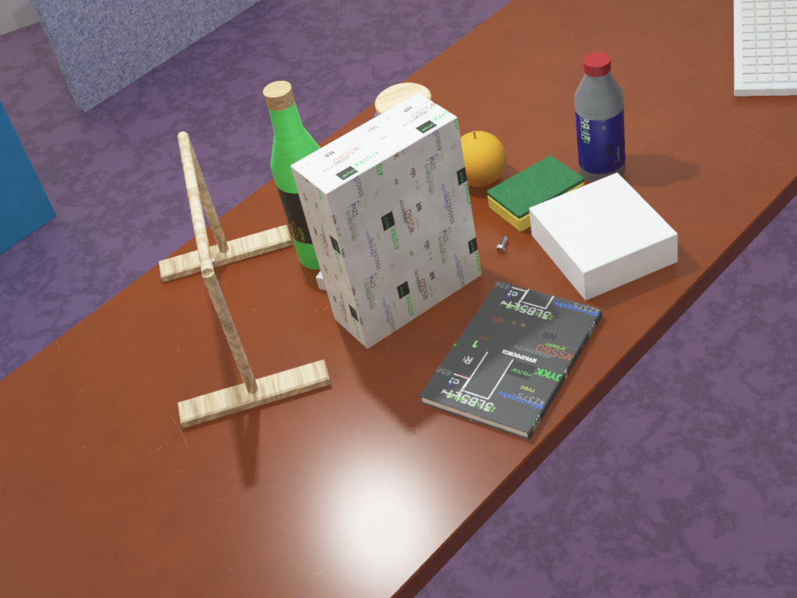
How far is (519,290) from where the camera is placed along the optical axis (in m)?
1.217

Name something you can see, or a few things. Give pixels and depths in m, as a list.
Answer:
- bottle (599, 121): 1.276 m
- box (391, 217): 1.127 m

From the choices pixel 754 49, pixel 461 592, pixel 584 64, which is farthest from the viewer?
pixel 461 592

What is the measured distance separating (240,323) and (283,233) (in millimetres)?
140

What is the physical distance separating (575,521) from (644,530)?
0.118 m

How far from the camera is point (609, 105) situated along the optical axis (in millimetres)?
1264

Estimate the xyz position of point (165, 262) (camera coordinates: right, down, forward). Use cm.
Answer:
(-28.0, -4.4, 135.0)

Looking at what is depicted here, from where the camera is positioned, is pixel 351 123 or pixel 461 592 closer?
pixel 351 123

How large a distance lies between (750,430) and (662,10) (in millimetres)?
837

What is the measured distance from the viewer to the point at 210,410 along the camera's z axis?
45.87 inches

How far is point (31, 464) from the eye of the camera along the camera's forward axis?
3.834 ft

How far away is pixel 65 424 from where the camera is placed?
1.201 meters

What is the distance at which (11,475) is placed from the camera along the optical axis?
116.3 cm

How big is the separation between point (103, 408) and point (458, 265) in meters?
0.412

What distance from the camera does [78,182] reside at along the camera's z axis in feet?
9.701

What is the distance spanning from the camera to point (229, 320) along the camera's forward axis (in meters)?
1.100

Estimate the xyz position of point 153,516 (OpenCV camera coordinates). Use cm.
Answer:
(-23.8, 21.2, 109.4)

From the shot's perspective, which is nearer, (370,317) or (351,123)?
(370,317)
